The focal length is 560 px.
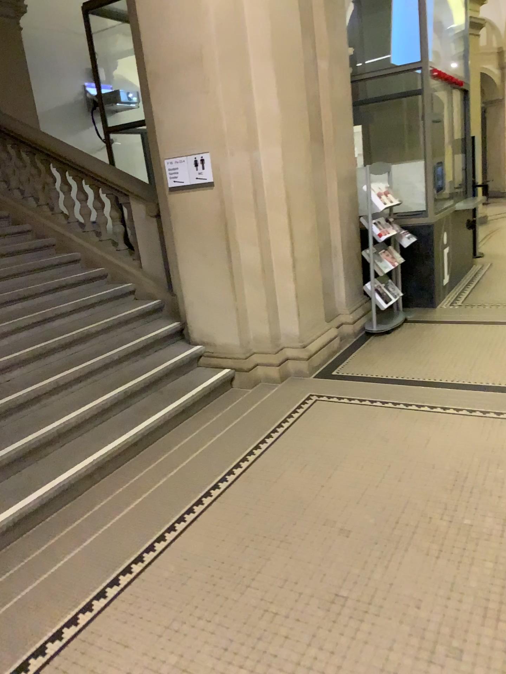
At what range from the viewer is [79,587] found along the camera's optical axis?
236 centimetres

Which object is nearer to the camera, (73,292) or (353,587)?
(353,587)

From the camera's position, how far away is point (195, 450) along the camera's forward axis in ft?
11.5

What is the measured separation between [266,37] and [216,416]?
9.07ft

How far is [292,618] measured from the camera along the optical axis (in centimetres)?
206

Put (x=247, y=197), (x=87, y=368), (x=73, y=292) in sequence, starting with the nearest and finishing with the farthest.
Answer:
(x=87, y=368) → (x=247, y=197) → (x=73, y=292)

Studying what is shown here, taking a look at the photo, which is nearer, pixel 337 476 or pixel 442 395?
pixel 337 476

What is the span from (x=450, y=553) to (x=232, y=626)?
95 centimetres

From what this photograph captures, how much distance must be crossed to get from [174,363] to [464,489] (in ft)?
7.97

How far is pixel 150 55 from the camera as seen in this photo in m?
4.08

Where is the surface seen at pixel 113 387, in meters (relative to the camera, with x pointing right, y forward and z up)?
(-0.98, 3.97, -0.41)

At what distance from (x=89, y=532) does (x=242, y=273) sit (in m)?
2.31

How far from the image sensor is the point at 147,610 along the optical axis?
7.18 ft

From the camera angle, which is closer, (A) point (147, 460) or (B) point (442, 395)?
(A) point (147, 460)

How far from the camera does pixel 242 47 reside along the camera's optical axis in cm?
400

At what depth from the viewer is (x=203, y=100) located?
4.07 m

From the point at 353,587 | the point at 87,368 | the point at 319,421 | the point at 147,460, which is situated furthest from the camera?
the point at 87,368

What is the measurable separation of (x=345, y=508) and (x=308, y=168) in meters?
3.09

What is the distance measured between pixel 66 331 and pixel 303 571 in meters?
2.84

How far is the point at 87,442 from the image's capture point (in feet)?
11.2

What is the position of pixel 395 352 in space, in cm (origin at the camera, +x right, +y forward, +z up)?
(122, 475, -20)

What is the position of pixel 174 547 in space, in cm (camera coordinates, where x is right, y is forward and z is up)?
(-36, 256, -100)

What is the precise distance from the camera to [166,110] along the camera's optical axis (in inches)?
163
